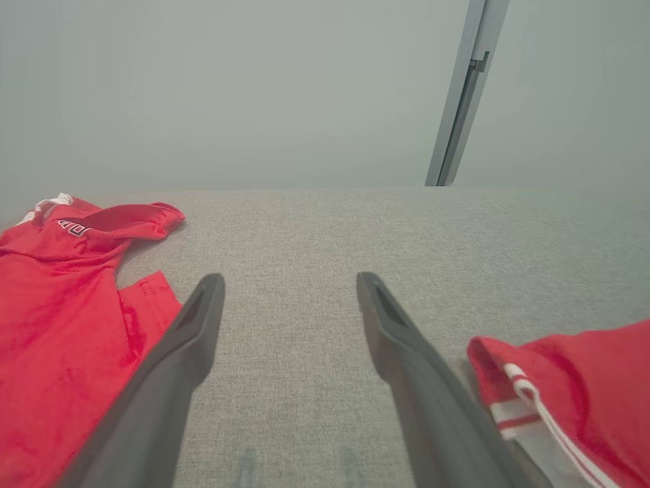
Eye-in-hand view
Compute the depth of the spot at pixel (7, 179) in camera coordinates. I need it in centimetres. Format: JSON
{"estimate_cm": 60.2}
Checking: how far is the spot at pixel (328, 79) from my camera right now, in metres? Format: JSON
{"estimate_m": 0.605}
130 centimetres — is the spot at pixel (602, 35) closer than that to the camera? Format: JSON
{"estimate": true}
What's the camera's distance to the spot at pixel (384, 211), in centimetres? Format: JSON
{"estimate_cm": 36.9}
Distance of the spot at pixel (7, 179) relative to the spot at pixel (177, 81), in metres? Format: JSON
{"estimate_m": 0.408}
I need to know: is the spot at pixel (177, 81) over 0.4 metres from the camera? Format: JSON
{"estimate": true}
